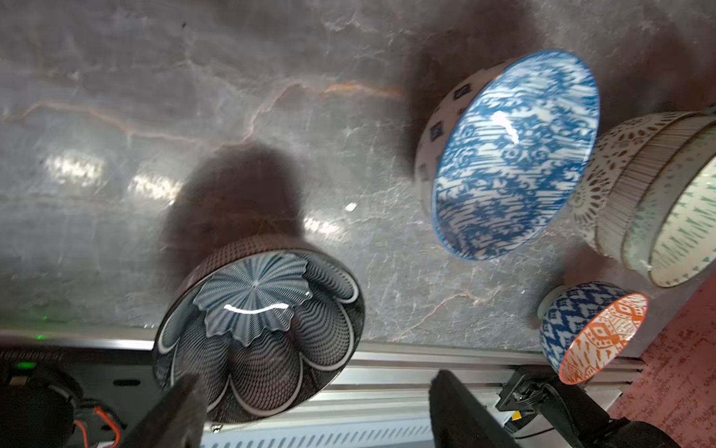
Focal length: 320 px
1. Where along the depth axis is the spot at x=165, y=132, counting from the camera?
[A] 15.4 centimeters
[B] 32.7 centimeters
A
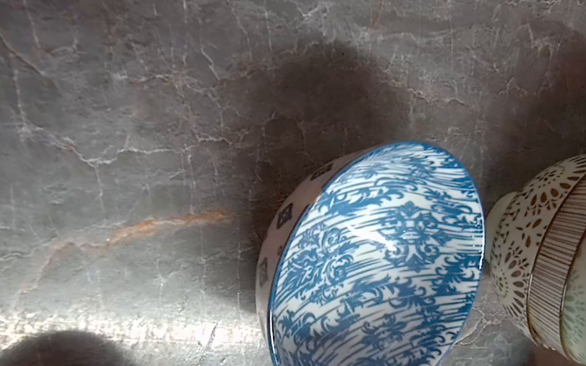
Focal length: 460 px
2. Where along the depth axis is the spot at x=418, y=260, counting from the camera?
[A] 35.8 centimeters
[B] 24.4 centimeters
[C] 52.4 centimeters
B
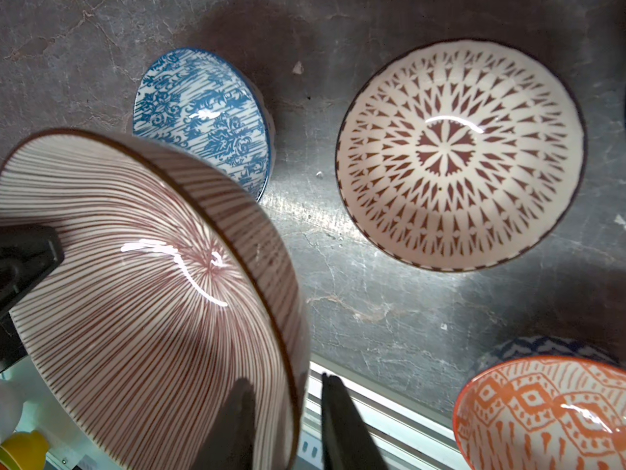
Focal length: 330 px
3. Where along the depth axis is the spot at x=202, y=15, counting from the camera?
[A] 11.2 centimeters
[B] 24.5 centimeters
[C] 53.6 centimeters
B
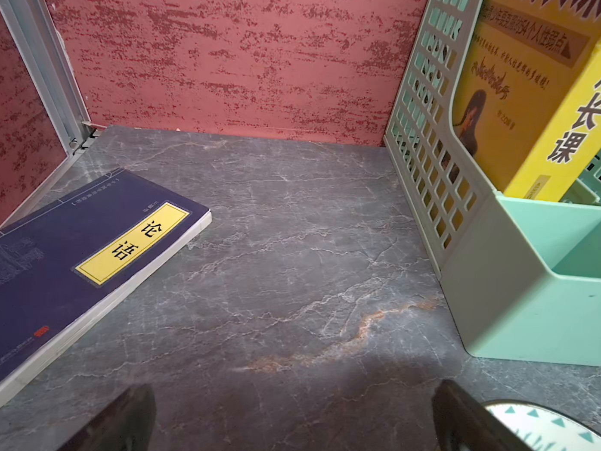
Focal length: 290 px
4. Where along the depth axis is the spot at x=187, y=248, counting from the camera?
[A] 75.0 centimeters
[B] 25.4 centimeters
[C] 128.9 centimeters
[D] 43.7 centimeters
B
